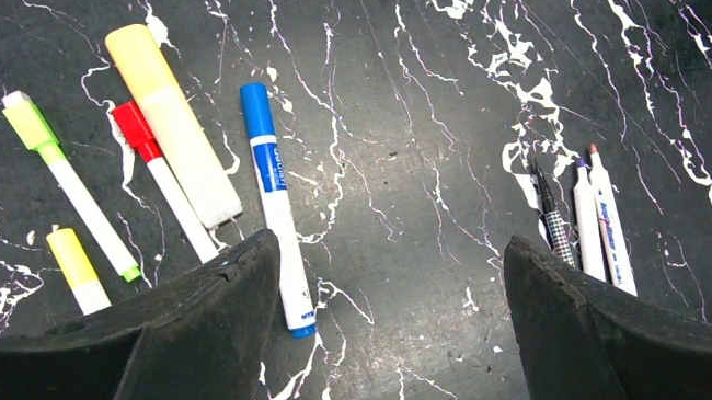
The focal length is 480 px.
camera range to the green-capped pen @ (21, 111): 238 mm
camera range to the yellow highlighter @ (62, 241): 237 mm
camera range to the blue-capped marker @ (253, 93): 266 mm
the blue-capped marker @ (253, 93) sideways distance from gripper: left: 79 mm
